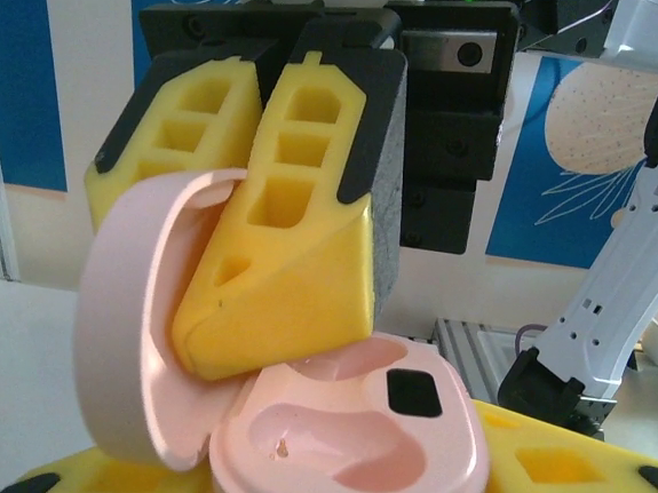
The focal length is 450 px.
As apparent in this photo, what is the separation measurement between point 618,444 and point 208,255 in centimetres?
62.3

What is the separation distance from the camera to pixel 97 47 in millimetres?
617

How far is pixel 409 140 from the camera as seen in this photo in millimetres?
121

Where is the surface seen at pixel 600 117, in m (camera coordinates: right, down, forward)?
(0.372, -0.177, 0.606)

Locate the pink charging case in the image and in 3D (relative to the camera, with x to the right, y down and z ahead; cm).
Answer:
(350, 452), at (0.3, 3.0, 6.5)

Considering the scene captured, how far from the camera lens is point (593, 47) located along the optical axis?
0.670ft

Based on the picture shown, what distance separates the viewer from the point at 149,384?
5.7 cm

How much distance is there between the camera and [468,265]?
27.63 inches

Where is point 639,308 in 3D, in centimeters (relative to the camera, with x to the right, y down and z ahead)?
(24.5, 4.9, 34.5)

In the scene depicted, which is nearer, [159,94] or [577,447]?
[577,447]

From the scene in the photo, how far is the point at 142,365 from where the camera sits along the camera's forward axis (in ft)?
0.179

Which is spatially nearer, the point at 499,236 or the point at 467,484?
the point at 467,484

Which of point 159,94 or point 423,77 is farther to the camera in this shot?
point 423,77

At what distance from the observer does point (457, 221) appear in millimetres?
130

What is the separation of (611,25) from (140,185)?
0.774 feet

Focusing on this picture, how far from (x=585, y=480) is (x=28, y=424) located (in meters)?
0.535

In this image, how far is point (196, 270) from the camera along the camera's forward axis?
0.072 metres
